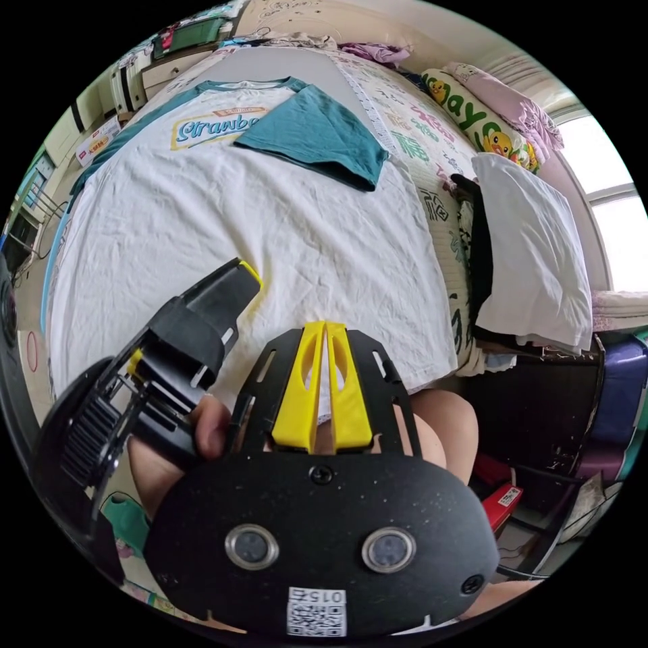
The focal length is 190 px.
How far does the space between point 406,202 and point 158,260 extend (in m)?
0.40

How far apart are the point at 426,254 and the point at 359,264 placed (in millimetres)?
151

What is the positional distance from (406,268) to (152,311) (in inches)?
13.55

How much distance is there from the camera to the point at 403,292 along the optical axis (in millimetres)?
262

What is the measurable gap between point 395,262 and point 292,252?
0.501ft

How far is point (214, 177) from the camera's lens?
187 mm

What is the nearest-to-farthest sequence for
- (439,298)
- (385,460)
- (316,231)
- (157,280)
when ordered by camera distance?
(385,460), (157,280), (316,231), (439,298)

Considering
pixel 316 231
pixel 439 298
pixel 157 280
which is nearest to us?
pixel 157 280

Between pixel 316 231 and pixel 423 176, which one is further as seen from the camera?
pixel 423 176

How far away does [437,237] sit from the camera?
0.34 metres

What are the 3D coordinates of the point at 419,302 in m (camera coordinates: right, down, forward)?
(0.150, -0.041, 0.271)

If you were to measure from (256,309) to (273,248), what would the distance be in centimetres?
7.5

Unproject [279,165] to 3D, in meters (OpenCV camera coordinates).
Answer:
(-0.064, -0.242, 0.217)

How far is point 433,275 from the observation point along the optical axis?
0.953 ft

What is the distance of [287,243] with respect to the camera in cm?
21.3

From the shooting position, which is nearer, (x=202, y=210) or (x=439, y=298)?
(x=202, y=210)

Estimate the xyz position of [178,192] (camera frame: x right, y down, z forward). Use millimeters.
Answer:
(-194, -183, 172)

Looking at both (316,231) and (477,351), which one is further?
(477,351)

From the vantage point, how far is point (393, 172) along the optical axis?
0.942 ft

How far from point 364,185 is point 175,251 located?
0.956ft

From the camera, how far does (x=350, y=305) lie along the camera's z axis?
0.23 meters

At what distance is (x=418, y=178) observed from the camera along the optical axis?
0.33 m

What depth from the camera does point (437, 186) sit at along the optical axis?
353 millimetres
